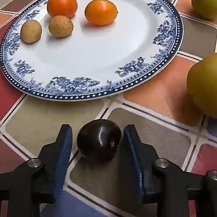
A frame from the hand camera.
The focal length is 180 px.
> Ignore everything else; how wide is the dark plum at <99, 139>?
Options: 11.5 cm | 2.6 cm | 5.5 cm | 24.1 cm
2.6 cm
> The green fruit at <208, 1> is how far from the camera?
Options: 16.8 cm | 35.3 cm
16.8 cm
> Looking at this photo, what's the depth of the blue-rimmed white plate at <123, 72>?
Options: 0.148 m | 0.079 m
0.148 m
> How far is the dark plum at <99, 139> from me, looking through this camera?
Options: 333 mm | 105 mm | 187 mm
105 mm
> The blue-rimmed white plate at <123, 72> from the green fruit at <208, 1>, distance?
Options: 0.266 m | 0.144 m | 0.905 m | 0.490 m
0.144 m
